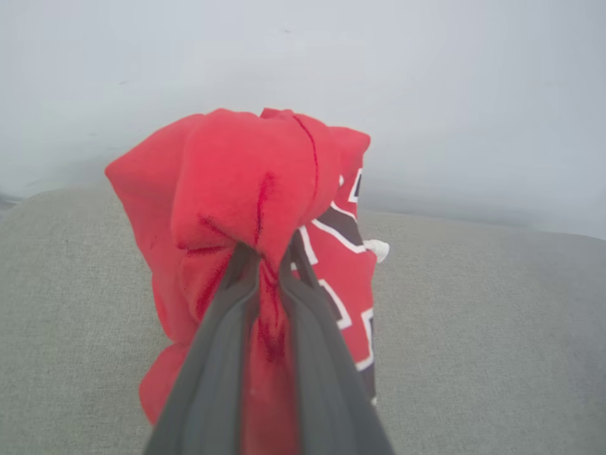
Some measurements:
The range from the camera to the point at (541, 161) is 57.5 cm.
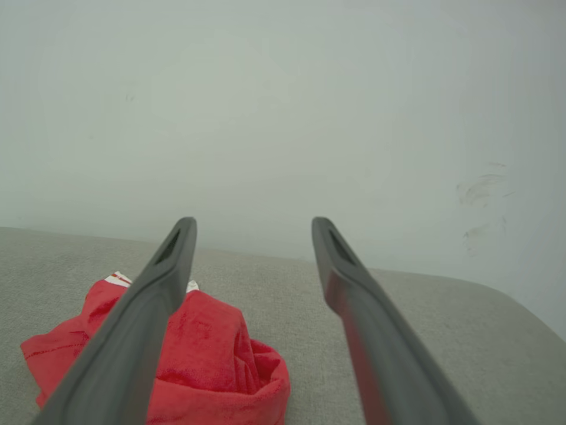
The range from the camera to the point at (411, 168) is 61.1 cm.
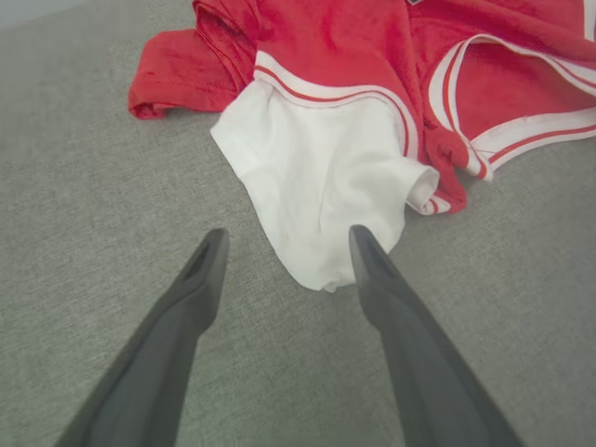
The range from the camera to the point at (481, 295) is 15.7 cm.
